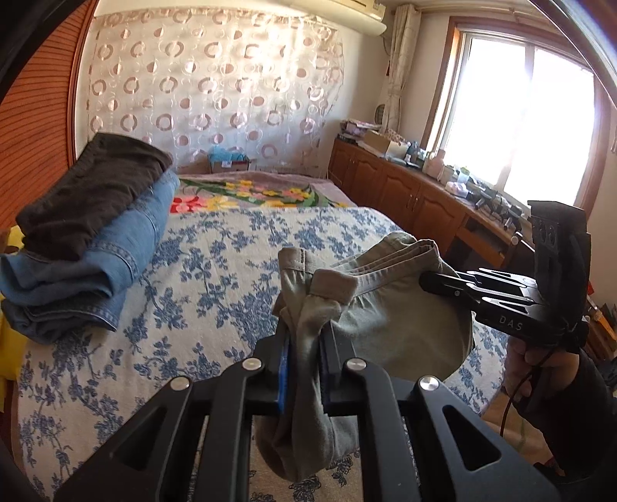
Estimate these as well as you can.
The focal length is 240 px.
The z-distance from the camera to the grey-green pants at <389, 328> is 6 inches.
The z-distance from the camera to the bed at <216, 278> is 11 inches.
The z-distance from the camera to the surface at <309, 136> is 79 inches.
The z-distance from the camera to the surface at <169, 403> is 2 inches.
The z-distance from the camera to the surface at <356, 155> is 76 inches.
